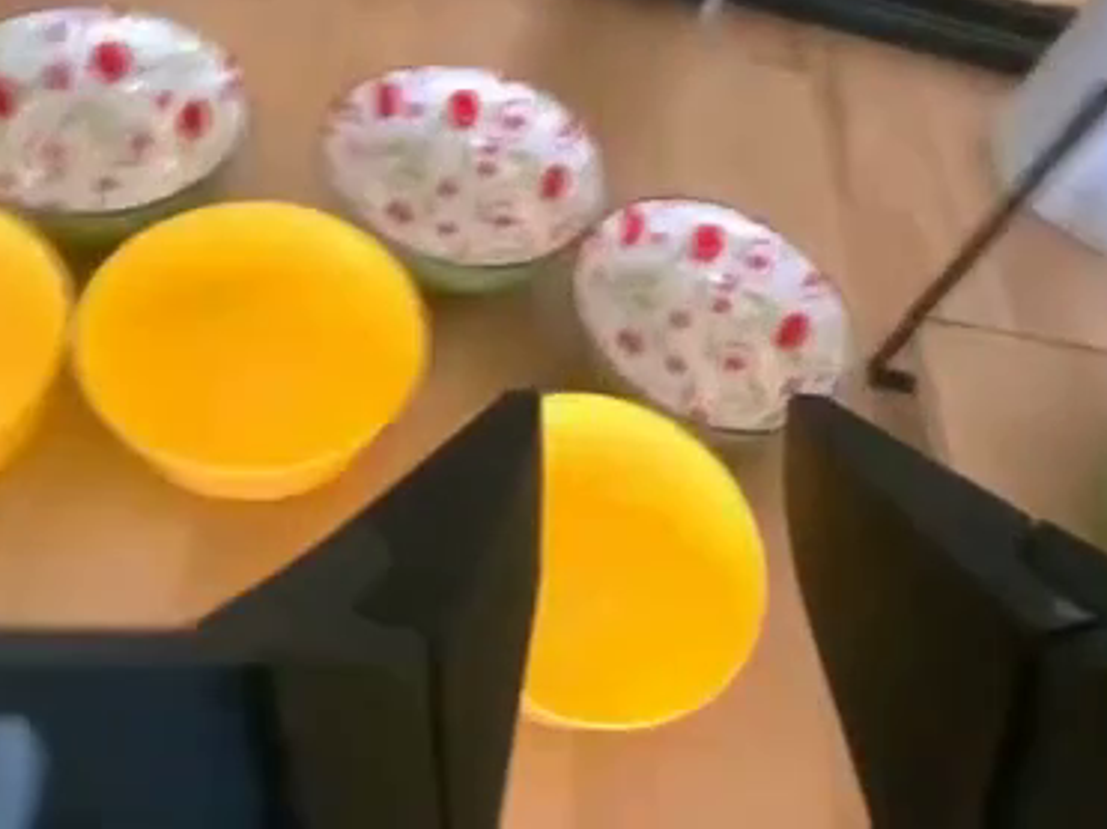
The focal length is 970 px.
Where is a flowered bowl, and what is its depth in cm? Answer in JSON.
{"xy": [714, 320], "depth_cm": 46.2}
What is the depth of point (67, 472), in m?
0.372
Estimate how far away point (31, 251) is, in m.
0.387
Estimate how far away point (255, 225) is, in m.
0.429
